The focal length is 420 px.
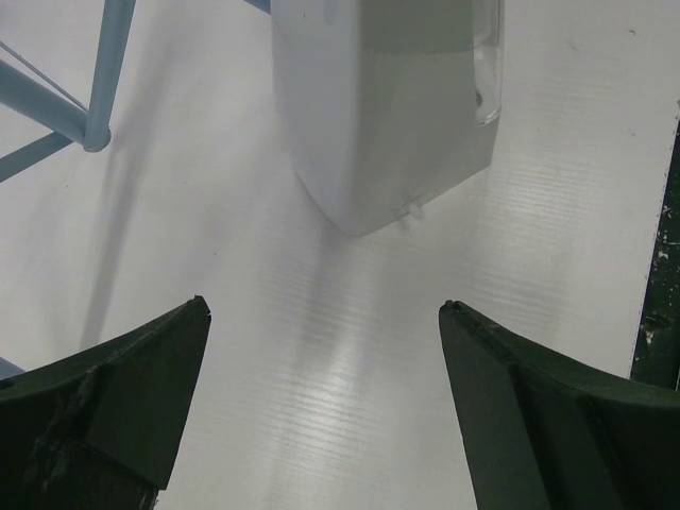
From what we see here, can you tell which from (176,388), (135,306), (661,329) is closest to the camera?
(176,388)

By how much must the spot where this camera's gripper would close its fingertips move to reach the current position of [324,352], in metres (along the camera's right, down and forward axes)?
(-0.005, 0.039, 0.113)

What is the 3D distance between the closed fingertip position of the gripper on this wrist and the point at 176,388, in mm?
54

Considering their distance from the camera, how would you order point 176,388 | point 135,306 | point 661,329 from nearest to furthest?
point 176,388 < point 661,329 < point 135,306

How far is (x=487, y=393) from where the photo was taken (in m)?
0.104

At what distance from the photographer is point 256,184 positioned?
0.279 meters

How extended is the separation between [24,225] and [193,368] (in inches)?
9.84

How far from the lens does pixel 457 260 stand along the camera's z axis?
258 mm

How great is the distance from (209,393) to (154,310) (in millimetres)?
67

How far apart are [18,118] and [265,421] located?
0.943ft

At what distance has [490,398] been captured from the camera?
102 millimetres

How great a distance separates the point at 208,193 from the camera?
0.927ft

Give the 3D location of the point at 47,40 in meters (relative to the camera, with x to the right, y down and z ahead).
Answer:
(-0.224, -0.166, 0.312)

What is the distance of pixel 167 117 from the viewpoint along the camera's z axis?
293 mm

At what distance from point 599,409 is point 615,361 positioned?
22.4cm

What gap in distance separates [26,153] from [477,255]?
0.267 m

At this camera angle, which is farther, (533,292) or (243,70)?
(243,70)

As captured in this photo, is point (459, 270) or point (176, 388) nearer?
point (176, 388)

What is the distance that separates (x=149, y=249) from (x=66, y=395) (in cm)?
22.9

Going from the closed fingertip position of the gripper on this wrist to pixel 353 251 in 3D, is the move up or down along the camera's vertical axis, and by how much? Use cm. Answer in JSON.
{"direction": "up", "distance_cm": 2.4}

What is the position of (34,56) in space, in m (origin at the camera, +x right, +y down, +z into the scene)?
(-0.233, -0.154, 0.312)

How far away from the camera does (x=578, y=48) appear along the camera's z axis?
0.263 m

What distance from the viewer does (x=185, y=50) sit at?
0.297 meters

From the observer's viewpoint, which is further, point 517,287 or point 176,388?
point 517,287

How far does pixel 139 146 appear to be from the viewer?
11.52 inches

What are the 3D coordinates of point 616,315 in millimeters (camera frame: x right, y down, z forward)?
(163, 33, 245)

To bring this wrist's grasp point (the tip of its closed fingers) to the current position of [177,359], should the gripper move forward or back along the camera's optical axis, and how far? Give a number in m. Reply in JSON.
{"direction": "back", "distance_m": 0.027}
